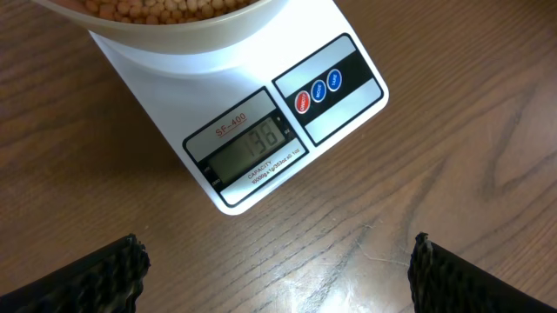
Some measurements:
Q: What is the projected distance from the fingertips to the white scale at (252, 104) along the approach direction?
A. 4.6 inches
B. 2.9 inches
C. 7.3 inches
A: A. 4.6 inches
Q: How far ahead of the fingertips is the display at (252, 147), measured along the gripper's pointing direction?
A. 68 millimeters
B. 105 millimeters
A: B. 105 millimeters
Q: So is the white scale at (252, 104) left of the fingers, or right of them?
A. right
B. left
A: B. left
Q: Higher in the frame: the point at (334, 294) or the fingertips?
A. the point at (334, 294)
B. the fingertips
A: B. the fingertips
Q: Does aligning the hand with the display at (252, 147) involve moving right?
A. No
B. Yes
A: A. No
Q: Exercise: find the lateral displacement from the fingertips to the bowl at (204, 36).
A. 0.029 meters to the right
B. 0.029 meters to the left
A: B. 0.029 meters to the left
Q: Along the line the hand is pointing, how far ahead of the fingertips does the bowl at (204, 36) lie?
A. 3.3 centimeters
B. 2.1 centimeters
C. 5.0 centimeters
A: C. 5.0 centimeters
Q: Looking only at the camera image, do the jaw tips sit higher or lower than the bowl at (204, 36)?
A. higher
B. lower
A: B. lower
